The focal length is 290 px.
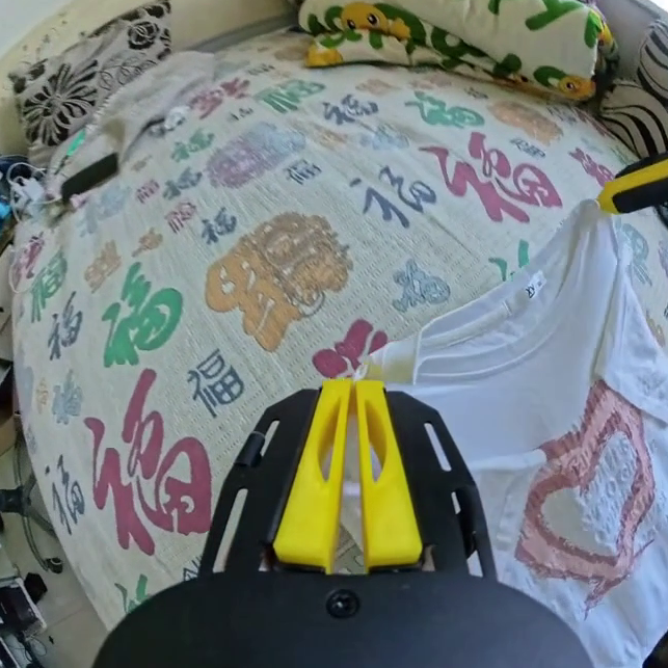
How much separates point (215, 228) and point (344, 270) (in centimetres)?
23.6

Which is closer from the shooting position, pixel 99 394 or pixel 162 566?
pixel 162 566

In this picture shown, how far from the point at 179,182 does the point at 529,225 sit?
64.7cm

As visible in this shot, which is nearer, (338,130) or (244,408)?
(244,408)

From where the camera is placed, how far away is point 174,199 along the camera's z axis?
19.74 inches

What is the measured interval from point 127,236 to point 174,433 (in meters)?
0.411

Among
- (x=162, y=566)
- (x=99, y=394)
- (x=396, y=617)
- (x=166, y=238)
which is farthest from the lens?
(x=166, y=238)

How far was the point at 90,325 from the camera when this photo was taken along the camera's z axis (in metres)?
0.420

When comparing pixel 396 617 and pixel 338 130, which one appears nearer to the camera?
pixel 396 617

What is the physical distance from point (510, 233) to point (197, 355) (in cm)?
47.6

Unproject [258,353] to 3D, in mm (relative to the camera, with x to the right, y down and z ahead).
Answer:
(-94, 23, 356)

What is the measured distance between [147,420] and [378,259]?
1.248 ft

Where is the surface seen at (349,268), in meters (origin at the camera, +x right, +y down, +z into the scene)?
(0.020, -0.086, 0.381)

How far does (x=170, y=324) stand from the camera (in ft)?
1.287

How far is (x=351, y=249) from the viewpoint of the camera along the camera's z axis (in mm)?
391

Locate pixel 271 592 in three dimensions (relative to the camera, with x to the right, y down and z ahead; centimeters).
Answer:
(-1.3, 4.9, 4.2)

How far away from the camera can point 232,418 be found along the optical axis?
330 mm

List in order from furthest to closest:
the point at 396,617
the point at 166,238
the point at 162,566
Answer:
the point at 166,238 > the point at 162,566 > the point at 396,617

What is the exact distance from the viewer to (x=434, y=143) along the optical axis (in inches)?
18.40

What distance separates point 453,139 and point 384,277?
1.179 feet

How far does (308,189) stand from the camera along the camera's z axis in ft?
1.468

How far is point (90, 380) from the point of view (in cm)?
38.0

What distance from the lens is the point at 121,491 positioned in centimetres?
31.1
